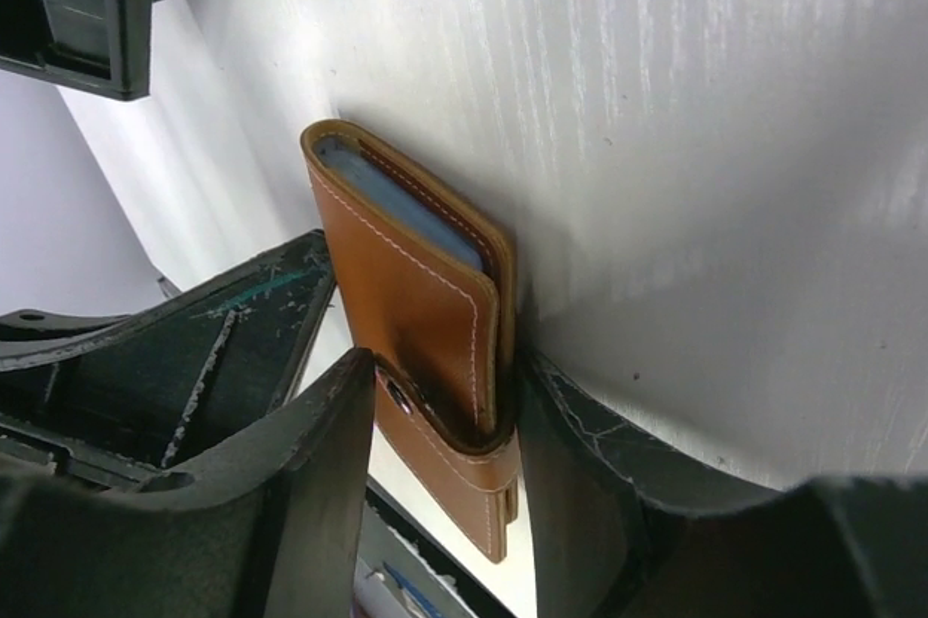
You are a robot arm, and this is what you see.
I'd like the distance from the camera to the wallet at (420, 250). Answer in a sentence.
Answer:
The wallet has a depth from the camera of 0.133 metres.
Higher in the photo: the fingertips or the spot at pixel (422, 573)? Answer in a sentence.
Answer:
In the photo, the fingertips appear higher than the spot at pixel (422, 573).
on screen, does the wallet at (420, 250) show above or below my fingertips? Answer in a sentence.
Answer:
In the camera image, the wallet at (420, 250) is above the fingertips.
